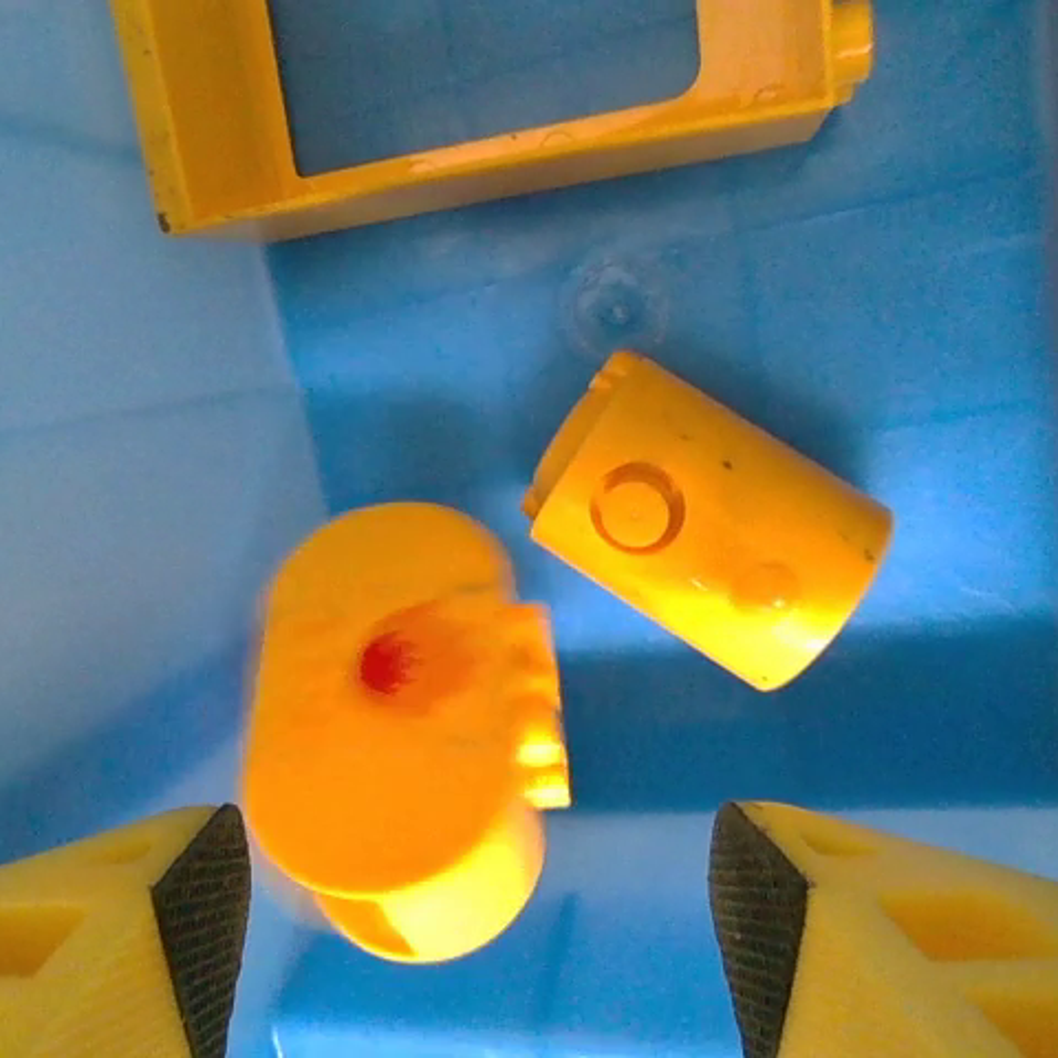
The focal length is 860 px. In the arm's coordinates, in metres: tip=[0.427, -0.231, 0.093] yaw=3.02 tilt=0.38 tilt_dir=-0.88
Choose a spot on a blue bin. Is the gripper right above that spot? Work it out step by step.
Blue bin: pixel (14, 486)
Going straight down, the gripper lands at: (528, 744)
Gap right in the image ≈ -0.054 m
Gap up in the image ≈ 0.039 m
Image right, in the arm's axes = (cos(yaw), sin(yaw)) = (cos(3.02), sin(3.02)) = (-0.993, 0.121)
Image up, in the arm's axes = (-sin(yaw), cos(yaw)) = (-0.121, -0.993)
Move = gap right * image right + gap up * image up = -0.054 * (-0.993, 0.121) + 0.039 * (-0.121, -0.993) = (0.049, -0.045) m
New position = tip + move = (0.427, -0.231) + (0.049, -0.045) = (0.476, -0.276) m
Length of the move = sqrt(0.049^2 + (-0.045)^2) = 0.067 m
Lined up (within 0.02 m)? 0.067 >= 0.02, so no
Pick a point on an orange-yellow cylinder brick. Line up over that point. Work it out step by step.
Orange-yellow cylinder brick: pixel (708, 545)
Going straight down, the gripper lands at: (528, 744)
Gap right in the image ≈ 0.023 m
Gap up in the image ≈ 0.026 m
Image right, in the arm's axes = (cos(yaw), sin(yaw)) = (cos(3.02), sin(3.02)) = (-0.993, 0.121)
Image up, in the arm's axes = (-sin(yaw), cos(yaw)) = (-0.121, -0.993)
Move = gap right * image right + gap up * image up = 0.023 * (-0.993, 0.121) + 0.026 * (-0.121, -0.993) = (-0.026, -0.023) m
New position = tip + move = (0.427, -0.231) + (-0.026, -0.023) = (0.401, -0.254) m
Length of the move = sqrt((-0.026)^2 + (-0.023)^2) = 0.035 m
Lined up before moving (within 0.02 m)? 0.035 >= 0.02, so no
